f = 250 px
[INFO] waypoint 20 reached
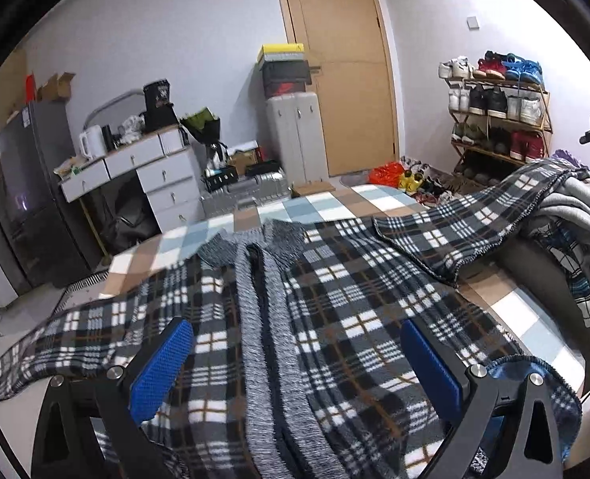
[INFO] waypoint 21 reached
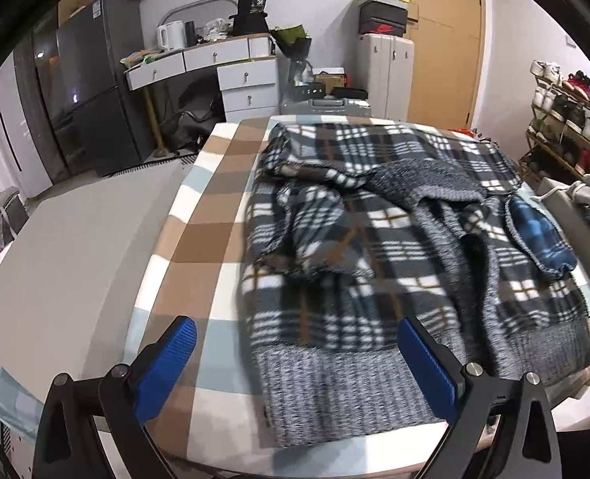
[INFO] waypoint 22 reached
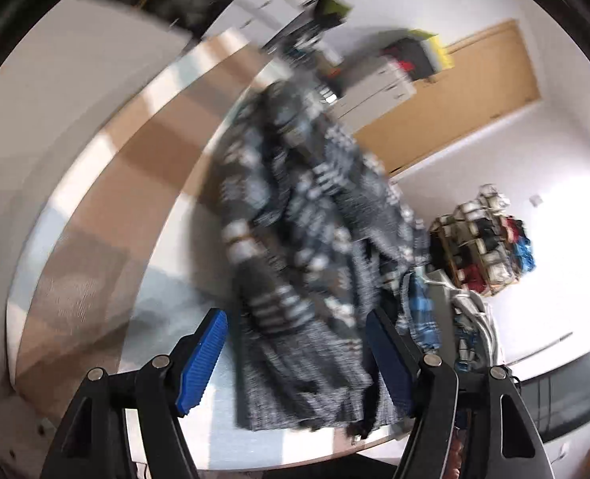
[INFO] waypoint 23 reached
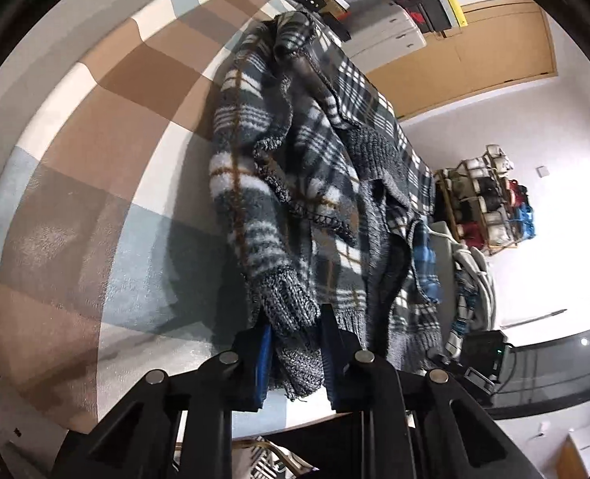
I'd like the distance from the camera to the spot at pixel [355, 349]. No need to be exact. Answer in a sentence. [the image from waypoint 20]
The spot at pixel [355, 349] lies at roughly 23 centimeters from the camera.
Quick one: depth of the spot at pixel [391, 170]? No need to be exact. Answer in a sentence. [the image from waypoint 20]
The spot at pixel [391, 170] has a depth from the camera of 164 centimeters.
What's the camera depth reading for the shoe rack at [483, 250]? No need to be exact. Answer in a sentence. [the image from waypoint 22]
The image puts the shoe rack at [483, 250] at a depth of 119 centimeters.
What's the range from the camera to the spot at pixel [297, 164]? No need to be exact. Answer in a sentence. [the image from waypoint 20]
Seen from the camera, the spot at pixel [297, 164] lies at a depth of 140 centimeters.
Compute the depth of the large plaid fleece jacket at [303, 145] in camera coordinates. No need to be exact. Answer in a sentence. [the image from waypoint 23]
Measured from the camera, the large plaid fleece jacket at [303, 145] is 17 centimeters away.
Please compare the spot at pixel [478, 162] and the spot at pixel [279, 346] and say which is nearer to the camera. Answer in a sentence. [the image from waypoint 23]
Weighing the spot at pixel [478, 162] against the spot at pixel [279, 346] for camera distance, the nearer is the spot at pixel [279, 346].
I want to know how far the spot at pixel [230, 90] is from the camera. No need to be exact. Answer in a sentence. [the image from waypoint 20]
Looking through the camera, the spot at pixel [230, 90] is about 148 centimeters away.
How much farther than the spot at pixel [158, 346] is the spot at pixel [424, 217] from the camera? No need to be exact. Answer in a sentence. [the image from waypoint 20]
From the camera, the spot at pixel [424, 217] is more distant than the spot at pixel [158, 346] by 31 centimeters.
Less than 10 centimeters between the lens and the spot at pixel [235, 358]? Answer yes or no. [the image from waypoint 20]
no
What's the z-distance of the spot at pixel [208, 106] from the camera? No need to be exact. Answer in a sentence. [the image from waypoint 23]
Looking through the camera, the spot at pixel [208, 106] is about 16 centimeters away.
